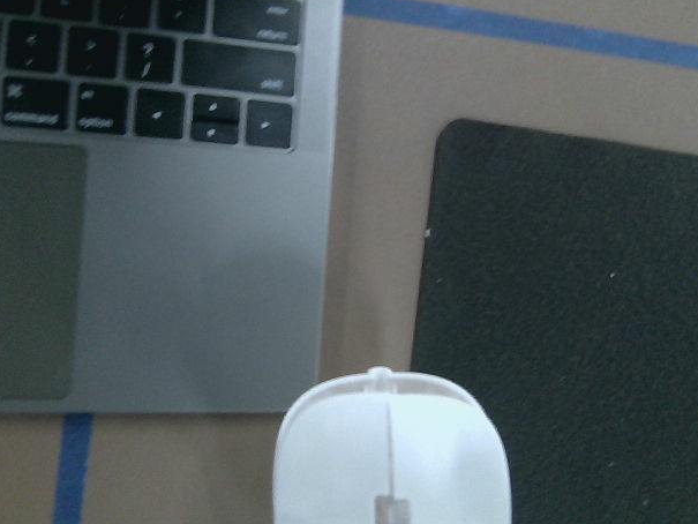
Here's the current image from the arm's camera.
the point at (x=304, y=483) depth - 5.3 inches.
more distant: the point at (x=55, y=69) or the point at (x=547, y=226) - The point at (x=547, y=226).
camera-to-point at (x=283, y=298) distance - 7.7 inches.
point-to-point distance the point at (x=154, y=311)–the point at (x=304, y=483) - 3.4 inches.
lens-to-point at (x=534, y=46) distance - 8.8 inches.
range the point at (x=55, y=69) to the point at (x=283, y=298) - 4.3 inches.
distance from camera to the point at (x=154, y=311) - 7.3 inches.
